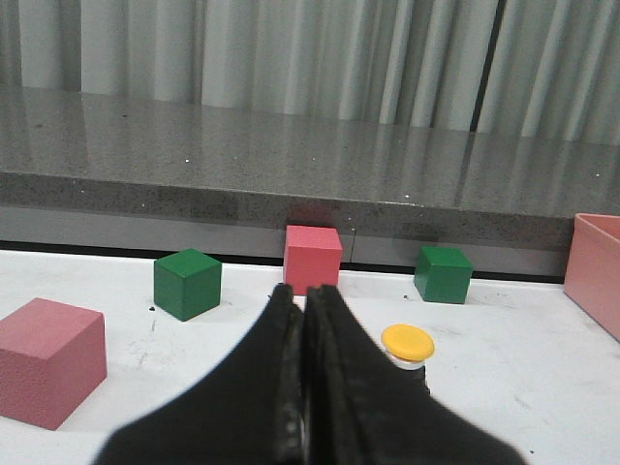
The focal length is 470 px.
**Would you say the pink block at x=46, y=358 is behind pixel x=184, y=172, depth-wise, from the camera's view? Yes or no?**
No

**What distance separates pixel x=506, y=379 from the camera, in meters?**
Depth: 0.432 meters.

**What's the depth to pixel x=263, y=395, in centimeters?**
6.9 centimeters from the camera.

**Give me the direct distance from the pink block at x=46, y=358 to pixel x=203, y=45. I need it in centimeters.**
Looks like 94.7 centimeters.

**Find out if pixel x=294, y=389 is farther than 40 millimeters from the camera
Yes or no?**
Yes

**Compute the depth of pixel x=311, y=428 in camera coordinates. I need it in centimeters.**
Approximately 9.3 centimeters.

